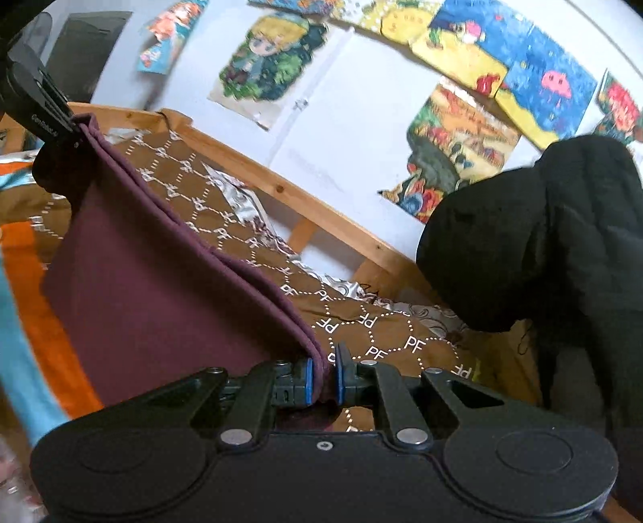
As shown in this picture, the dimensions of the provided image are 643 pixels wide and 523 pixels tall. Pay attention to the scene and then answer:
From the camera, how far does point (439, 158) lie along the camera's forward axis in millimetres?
687

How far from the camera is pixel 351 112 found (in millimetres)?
708

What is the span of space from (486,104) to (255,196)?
0.67 metres

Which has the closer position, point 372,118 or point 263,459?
point 263,459

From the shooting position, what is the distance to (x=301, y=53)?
2.225 ft

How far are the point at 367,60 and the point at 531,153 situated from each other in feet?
1.66

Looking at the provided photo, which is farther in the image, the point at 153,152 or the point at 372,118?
the point at 372,118

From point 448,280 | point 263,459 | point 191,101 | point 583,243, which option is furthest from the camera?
point 191,101

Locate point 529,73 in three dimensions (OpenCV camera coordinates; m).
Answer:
(0.557, -0.560, 0.535)

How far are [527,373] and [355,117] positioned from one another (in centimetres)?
72.6

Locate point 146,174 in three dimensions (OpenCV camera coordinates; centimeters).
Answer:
(-39.1, -22.4, 54.3)

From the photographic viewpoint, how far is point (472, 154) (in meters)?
0.66

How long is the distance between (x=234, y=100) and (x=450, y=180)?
0.66m

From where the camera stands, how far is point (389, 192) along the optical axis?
750 mm

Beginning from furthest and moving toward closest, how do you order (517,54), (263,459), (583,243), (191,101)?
(191,101) → (517,54) → (583,243) → (263,459)

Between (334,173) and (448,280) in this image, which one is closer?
(448,280)

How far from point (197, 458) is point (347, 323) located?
521mm

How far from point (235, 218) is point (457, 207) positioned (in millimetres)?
490

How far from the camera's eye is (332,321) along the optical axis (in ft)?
1.83

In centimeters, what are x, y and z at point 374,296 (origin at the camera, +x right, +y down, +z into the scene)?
(11.5, 4.3, 70.3)

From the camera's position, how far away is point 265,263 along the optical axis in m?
0.62

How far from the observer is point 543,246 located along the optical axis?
358 mm

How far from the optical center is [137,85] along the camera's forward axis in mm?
807
